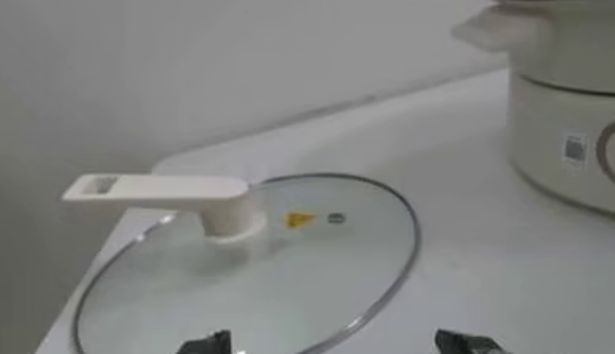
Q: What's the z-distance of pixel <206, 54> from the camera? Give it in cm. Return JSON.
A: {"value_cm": 70.1}
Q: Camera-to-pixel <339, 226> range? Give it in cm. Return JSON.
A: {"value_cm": 43.1}
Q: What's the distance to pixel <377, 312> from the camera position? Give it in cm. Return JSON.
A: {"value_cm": 32.5}
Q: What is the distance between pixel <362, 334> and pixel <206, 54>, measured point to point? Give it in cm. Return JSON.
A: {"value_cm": 49.6}
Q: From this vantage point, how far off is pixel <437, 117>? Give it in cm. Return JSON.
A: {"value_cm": 60.3}
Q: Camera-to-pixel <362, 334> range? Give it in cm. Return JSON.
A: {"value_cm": 31.1}
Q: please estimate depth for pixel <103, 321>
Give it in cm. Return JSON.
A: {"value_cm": 39.3}
